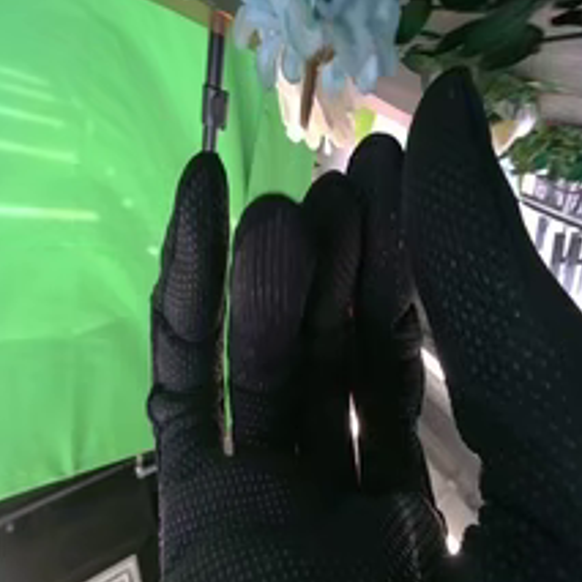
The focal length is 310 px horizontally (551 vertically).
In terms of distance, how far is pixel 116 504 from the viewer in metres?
2.282

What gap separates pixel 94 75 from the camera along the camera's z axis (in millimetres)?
1004

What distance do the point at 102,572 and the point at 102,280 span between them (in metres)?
1.465

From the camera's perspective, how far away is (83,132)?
3.338 feet

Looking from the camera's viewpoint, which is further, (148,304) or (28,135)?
(148,304)

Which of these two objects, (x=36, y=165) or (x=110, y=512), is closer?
(x=36, y=165)

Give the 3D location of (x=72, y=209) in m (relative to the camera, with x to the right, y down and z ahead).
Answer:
(-0.741, -0.156, 1.042)

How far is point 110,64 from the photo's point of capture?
1.028m

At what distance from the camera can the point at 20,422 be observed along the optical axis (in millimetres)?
1075

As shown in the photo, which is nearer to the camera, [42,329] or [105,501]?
[42,329]

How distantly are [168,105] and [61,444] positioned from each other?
2.760ft

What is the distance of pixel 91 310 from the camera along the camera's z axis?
3.771ft

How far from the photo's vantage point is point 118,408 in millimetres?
1304

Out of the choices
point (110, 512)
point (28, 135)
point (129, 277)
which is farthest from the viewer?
point (110, 512)

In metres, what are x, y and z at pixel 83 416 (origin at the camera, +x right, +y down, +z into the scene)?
(-0.822, 0.280, 1.216)

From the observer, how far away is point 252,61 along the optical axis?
1297 millimetres

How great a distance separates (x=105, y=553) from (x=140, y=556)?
0.746 ft

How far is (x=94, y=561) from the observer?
2.044 metres

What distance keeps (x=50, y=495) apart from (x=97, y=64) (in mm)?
2071

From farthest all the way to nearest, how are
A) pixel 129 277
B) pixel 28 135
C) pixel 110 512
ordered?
pixel 110 512
pixel 129 277
pixel 28 135

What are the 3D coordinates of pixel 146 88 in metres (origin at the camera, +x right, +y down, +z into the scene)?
(-0.522, -0.411, 1.112)

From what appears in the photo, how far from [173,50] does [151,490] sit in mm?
2014

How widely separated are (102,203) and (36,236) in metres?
0.197
